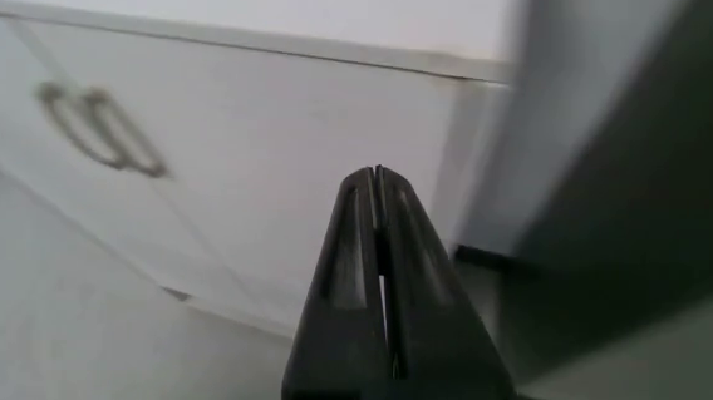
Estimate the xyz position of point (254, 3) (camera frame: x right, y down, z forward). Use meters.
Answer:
(-0.066, -0.126, 0.262)

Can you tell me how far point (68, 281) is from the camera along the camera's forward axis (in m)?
1.00

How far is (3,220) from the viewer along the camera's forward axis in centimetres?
111.9

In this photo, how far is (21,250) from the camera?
1.06 m

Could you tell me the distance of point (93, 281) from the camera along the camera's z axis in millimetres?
996

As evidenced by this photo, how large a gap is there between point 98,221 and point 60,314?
0.52m

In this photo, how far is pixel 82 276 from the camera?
3.301 feet

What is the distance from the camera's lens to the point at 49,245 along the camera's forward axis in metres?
1.06

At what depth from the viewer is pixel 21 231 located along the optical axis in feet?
3.58

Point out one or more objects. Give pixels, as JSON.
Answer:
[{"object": "handles", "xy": [104, 128]}]

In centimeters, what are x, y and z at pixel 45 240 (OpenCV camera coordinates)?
(-83.0, 10.7, 106.8)

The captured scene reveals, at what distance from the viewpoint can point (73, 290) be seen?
0.99m
